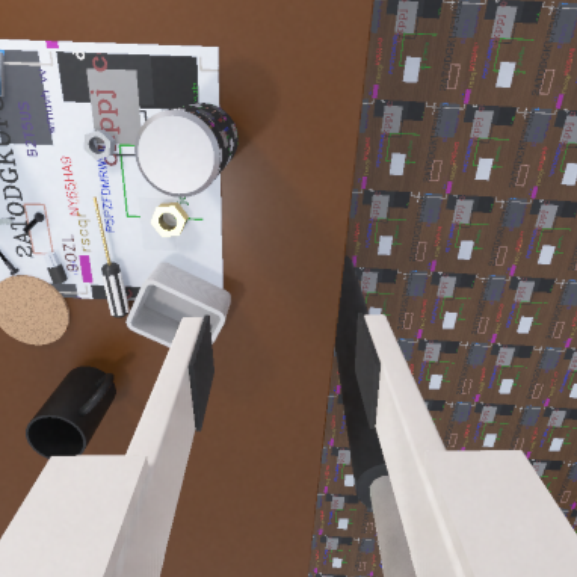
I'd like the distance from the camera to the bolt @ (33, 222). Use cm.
47.5

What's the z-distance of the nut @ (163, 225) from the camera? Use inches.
18.6

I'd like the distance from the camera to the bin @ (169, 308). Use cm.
52.2

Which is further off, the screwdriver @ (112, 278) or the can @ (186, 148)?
screwdriver

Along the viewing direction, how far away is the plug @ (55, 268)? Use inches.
19.4

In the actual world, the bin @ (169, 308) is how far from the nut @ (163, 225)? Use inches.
4.1

